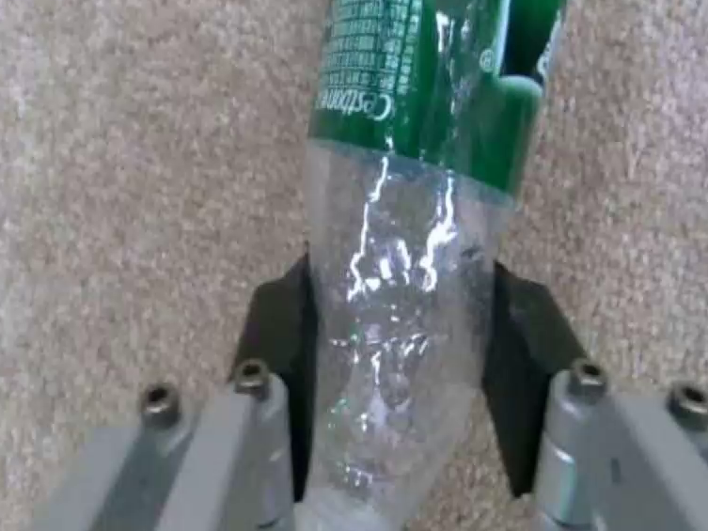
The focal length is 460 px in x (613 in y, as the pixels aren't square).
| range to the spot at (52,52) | 13.9 centimetres |
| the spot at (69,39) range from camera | 13.9 centimetres |
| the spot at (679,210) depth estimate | 13.8 centimetres |
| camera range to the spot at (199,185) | 13.8 centimetres |
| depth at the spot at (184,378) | 13.9 centimetres |
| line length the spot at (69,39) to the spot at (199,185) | 5.2 centimetres |
